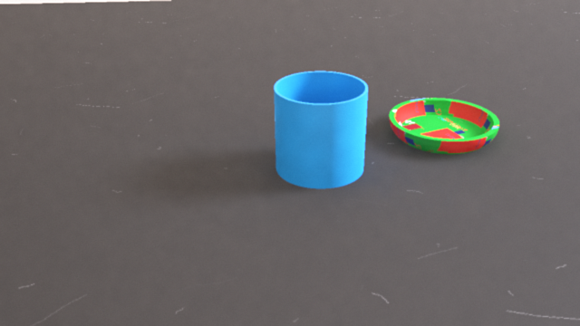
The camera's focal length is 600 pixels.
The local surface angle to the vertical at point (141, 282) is 90 deg.
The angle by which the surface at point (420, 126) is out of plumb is 90 deg.
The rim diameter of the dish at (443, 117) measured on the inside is 3.6 inches.
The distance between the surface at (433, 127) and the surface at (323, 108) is 6.8 inches.
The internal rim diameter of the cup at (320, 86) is 2.8 inches.
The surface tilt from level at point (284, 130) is 90 deg.
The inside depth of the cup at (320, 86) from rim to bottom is 2.8 inches.
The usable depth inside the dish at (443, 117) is 0.6 inches.
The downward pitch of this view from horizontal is 28 deg.
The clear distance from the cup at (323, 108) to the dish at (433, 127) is 1.8 inches.
